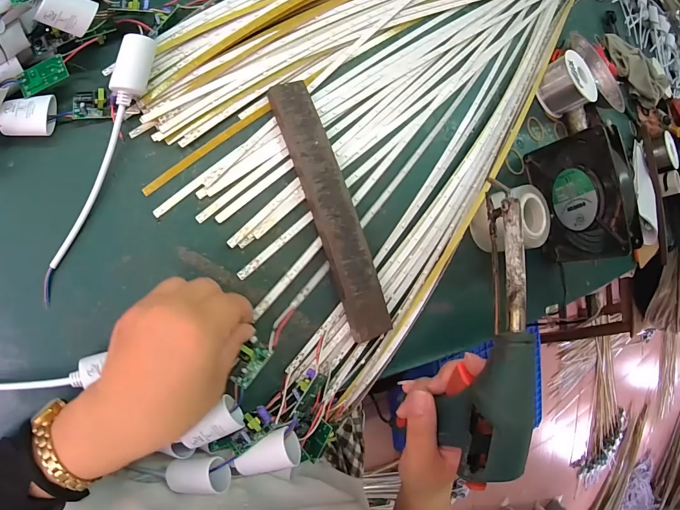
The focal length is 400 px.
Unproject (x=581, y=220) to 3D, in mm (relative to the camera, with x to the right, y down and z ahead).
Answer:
(250, -32, 348)

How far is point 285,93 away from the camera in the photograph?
0.290 metres

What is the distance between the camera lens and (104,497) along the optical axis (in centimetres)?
19.9

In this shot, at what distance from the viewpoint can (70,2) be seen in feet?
0.617

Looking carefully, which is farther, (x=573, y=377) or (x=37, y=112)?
(x=573, y=377)

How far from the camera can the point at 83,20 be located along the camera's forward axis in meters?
0.203

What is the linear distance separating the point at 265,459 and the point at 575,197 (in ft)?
1.198

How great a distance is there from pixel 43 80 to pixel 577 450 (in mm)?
2348

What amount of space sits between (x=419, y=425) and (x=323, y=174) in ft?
0.635

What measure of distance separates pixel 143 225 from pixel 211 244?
0.052m

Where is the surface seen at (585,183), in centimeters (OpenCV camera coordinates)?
(24.9, -6.6, 33.4)

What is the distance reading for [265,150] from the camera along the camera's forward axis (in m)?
0.298

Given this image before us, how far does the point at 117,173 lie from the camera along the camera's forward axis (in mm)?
254

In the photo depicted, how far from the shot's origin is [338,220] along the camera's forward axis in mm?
295

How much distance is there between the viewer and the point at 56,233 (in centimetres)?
23.3

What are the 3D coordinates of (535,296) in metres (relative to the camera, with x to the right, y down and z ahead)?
(0.238, 0.049, 0.433)

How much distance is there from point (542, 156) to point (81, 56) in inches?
17.75

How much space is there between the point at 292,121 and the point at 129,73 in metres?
0.128

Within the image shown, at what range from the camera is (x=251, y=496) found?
0.875ft
